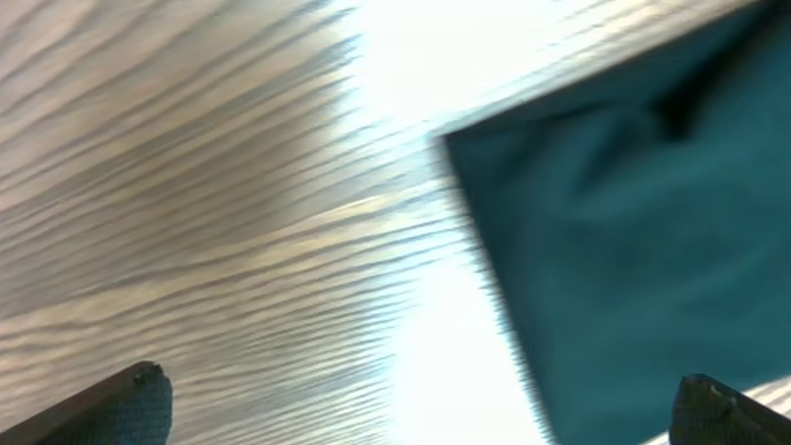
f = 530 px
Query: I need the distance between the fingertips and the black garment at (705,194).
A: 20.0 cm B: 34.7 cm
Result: A: 20.0 cm
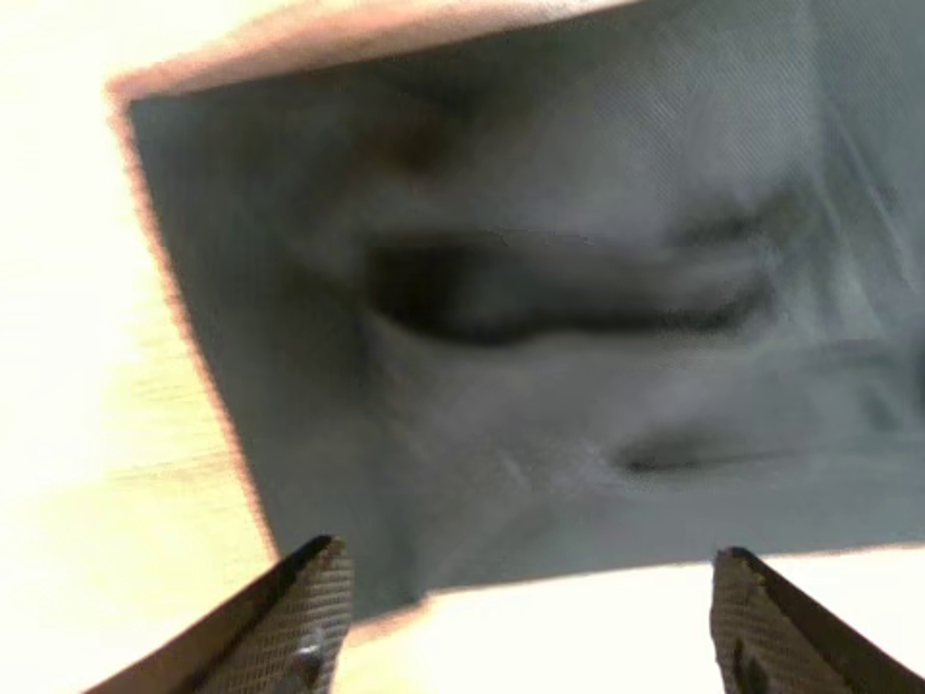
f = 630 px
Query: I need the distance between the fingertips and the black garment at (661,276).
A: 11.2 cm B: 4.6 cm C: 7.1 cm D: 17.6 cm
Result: A: 11.2 cm
